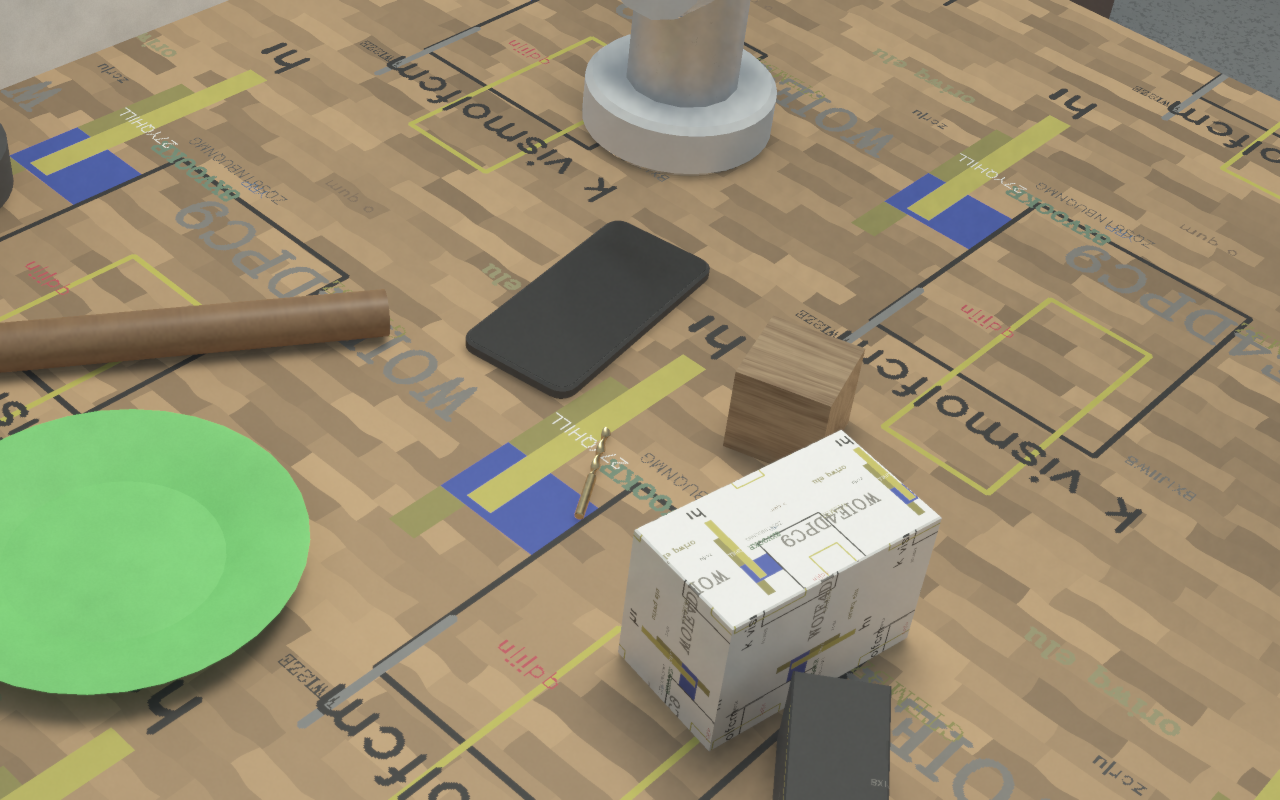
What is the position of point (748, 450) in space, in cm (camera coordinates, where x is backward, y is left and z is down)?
(-93.1, -5.5, 2.6)

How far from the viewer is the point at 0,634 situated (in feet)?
2.589

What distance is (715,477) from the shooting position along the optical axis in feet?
3.014

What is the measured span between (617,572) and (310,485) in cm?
15.6

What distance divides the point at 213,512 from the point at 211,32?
43.8 centimetres

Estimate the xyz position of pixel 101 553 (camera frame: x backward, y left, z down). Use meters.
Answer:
(-0.837, 0.246, 0.070)

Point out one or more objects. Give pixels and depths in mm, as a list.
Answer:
- phone [587, 309]: 995 mm

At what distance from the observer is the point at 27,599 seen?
813 mm

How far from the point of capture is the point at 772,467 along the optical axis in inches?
31.89

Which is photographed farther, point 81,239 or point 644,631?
point 81,239

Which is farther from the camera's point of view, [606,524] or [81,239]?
[81,239]

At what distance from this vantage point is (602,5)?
4.115ft

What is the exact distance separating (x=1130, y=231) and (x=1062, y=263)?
0.061 meters

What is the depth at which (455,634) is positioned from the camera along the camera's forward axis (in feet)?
2.713

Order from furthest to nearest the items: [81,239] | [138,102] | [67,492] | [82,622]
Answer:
[138,102] → [81,239] → [67,492] → [82,622]

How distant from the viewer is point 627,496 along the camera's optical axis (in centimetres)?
90.3

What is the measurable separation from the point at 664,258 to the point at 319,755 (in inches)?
14.96

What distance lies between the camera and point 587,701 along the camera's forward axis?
31.72 inches
